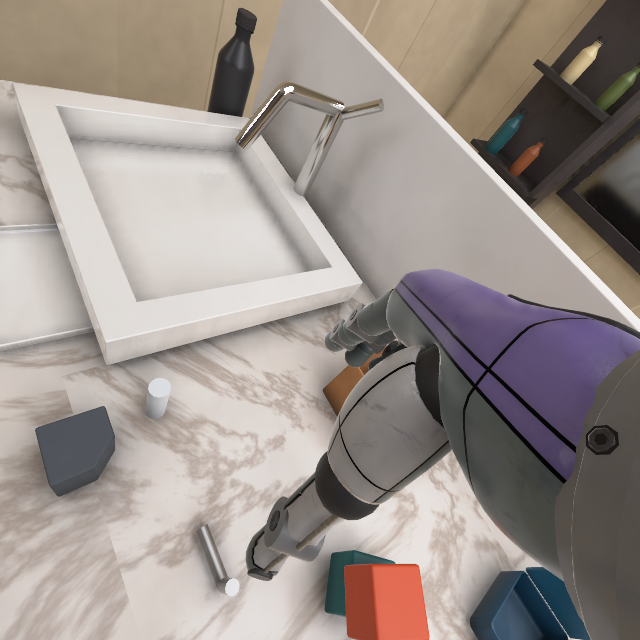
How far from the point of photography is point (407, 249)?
22.00 inches

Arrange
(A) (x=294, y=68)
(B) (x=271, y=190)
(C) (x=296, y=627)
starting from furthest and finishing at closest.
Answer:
(A) (x=294, y=68) → (B) (x=271, y=190) → (C) (x=296, y=627)

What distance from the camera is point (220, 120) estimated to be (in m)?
0.63

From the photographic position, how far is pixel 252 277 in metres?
0.52

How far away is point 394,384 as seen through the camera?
0.09 metres

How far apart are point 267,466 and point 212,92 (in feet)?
2.17

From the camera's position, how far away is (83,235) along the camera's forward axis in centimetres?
37.9

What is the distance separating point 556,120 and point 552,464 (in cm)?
213.7

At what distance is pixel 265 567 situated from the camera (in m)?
0.13

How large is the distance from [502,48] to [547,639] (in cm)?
238.2

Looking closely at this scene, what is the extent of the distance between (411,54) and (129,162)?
1637mm

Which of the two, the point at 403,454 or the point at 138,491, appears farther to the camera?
the point at 138,491

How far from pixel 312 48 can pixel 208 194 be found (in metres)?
0.33

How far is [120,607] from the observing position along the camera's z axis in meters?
0.28

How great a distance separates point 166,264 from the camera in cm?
46.6

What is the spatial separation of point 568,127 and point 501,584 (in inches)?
76.11

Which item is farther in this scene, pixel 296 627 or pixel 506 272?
pixel 506 272

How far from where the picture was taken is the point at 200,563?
0.32 metres

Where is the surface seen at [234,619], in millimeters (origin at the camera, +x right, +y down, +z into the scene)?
(-76, 265, 305)

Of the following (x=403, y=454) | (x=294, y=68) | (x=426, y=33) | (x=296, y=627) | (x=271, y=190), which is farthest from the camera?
(x=426, y=33)

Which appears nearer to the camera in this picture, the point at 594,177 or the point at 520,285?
the point at 520,285

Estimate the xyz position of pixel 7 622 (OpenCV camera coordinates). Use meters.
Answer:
(-0.227, 0.220, 0.250)

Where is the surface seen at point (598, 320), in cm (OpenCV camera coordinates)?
(5.6, 0.0, 6.9)
